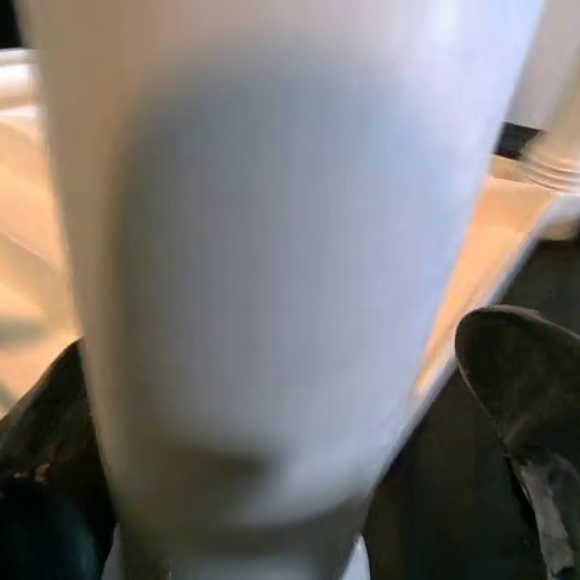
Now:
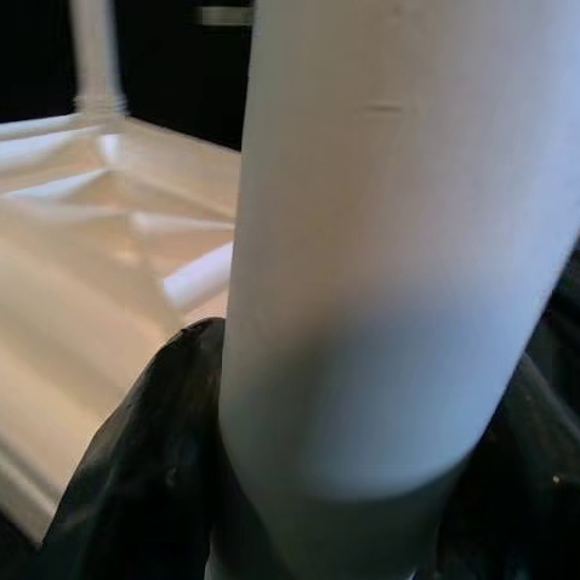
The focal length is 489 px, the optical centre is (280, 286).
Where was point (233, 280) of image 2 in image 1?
moved
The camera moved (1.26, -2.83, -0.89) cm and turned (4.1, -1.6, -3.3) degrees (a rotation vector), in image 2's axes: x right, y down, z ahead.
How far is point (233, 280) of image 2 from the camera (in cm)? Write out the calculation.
Same point in image 1: it moved, so can't triangulate
Estimated depth ≈ 6.0 cm
